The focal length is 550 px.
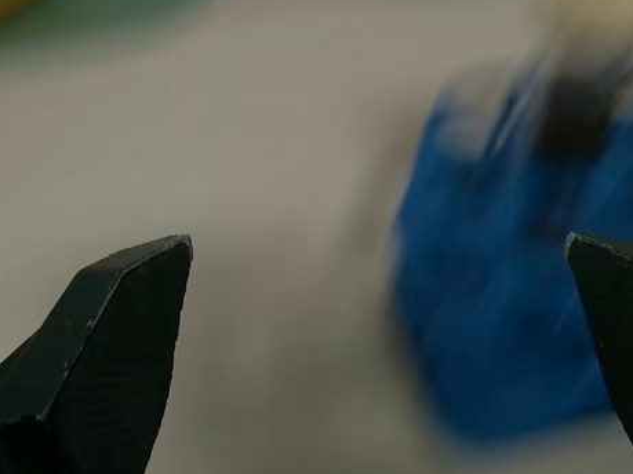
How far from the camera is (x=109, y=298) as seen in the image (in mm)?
71

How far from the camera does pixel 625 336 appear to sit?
83 mm

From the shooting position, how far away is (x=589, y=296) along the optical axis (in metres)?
0.095

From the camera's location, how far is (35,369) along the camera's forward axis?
6.3 centimetres

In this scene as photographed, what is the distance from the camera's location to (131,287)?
0.078 metres

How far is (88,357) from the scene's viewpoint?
6.5 centimetres

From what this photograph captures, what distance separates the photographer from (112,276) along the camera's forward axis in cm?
7.5
